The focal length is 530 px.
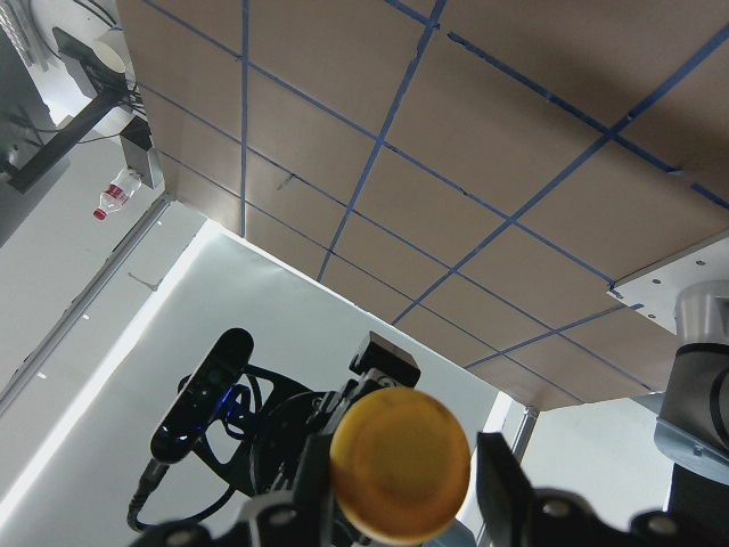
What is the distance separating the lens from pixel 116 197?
141.6cm

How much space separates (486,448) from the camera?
144 mm

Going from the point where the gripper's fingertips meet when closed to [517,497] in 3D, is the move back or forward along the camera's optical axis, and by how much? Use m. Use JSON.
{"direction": "back", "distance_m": 0.041}

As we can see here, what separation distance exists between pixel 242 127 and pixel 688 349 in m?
0.81

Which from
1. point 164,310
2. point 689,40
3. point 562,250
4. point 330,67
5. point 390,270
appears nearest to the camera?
point 689,40

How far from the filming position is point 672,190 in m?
0.63

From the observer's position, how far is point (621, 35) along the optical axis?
50.3 cm

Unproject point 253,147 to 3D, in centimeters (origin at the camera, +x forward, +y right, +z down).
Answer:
(102.0, -22.8, -23.7)

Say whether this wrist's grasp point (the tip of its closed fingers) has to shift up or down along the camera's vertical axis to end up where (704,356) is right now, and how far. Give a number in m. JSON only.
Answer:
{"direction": "down", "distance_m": 0.049}

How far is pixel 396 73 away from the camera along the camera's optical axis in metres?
0.68

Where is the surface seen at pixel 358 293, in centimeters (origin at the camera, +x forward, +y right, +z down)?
(140.5, -3.4, 6.2)

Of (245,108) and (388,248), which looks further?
(388,248)

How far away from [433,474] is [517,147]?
617 millimetres

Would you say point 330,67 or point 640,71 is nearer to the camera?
point 640,71

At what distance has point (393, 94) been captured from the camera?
2.344 feet

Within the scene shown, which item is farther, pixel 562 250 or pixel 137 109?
pixel 137 109

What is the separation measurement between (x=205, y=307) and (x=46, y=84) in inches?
45.33

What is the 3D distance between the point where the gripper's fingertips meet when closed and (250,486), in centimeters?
17.5

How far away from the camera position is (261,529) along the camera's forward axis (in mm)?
108

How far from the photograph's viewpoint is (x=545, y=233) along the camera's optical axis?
0.81 metres

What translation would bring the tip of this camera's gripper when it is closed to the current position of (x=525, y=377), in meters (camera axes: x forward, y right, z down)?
(1.192, 0.385, 0.216)

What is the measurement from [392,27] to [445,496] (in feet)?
1.96

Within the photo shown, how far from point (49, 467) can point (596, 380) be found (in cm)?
209.3

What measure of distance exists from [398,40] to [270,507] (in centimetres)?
61.8

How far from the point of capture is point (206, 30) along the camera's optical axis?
787 millimetres

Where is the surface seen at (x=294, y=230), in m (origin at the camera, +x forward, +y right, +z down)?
(1.261, -0.184, -0.094)

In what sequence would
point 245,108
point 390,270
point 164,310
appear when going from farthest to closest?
point 164,310, point 390,270, point 245,108
